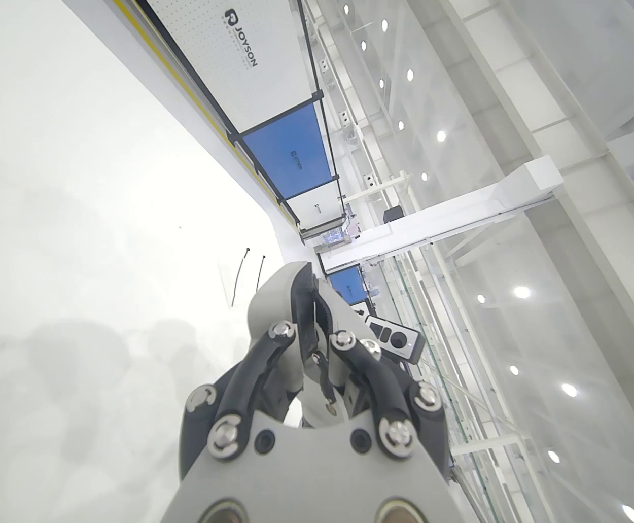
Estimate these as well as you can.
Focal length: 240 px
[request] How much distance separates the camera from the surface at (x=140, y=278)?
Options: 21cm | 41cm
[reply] 21cm
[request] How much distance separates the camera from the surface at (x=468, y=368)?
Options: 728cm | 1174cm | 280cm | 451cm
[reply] 451cm
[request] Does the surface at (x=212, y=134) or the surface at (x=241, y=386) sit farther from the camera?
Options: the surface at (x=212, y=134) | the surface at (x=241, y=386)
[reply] the surface at (x=212, y=134)
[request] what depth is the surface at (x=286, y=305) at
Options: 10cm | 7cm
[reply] 10cm
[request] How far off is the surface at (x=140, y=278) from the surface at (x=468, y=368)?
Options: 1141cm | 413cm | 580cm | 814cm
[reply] 580cm
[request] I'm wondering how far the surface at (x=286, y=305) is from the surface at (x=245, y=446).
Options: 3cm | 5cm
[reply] 5cm
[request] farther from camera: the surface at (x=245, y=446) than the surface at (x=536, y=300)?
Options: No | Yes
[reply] No
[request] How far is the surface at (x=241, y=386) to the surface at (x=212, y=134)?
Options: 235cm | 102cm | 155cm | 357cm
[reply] 235cm
